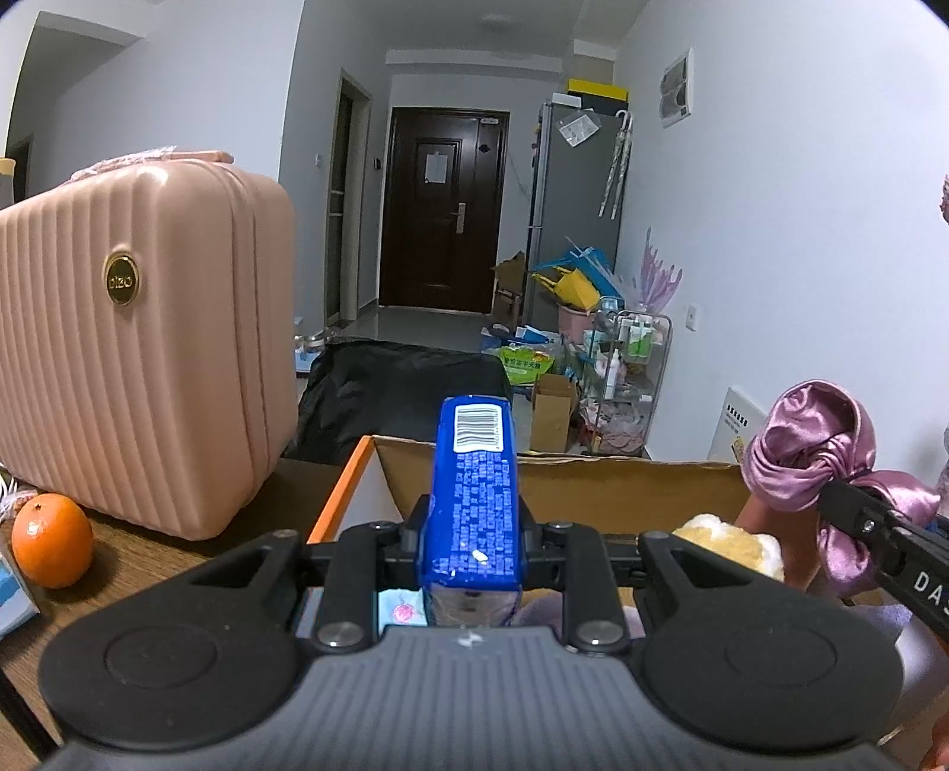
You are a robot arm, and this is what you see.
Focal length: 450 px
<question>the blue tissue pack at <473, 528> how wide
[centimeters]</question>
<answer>Somewhere near 2.4 centimeters.</answer>
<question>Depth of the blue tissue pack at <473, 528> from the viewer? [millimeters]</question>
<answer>Its depth is about 111 millimeters.</answer>
